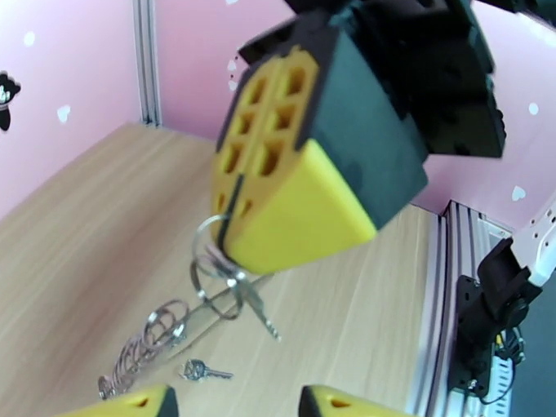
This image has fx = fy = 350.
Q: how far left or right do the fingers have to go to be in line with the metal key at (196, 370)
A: Roughly 45 mm left for the metal key at (196, 370).
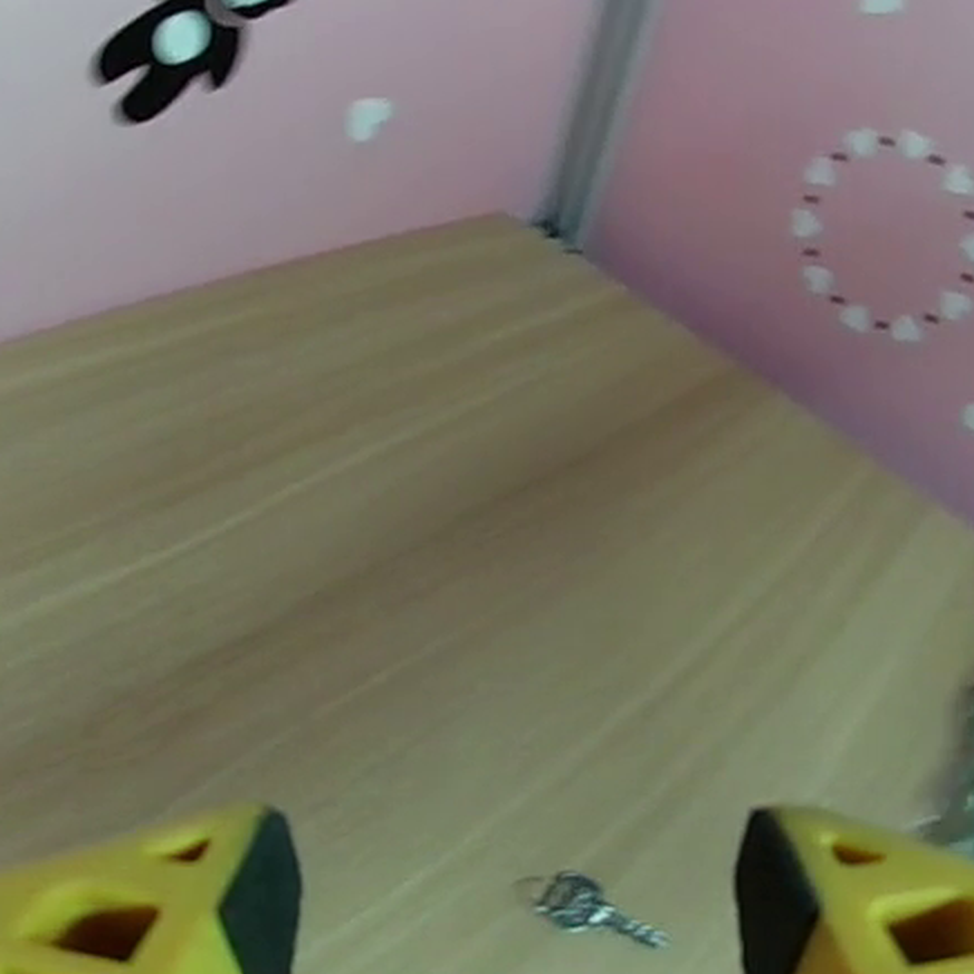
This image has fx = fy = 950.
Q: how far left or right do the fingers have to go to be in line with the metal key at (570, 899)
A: Roughly 22 mm right for the metal key at (570, 899).
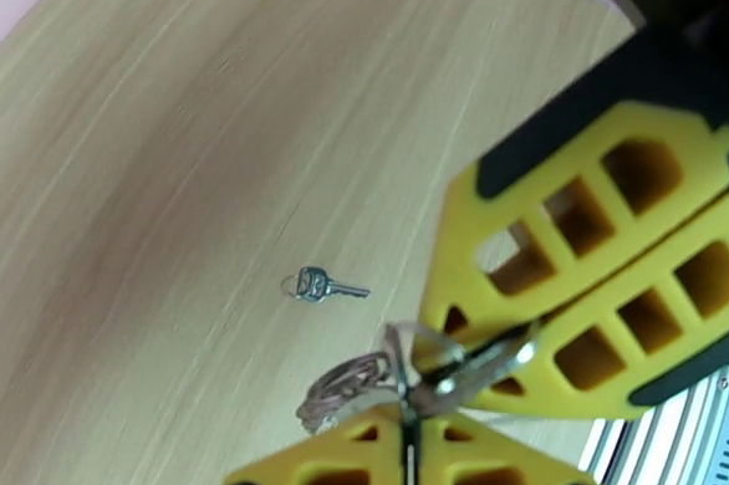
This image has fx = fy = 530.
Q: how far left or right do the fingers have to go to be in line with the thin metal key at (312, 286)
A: Roughly 71 mm left for the thin metal key at (312, 286).
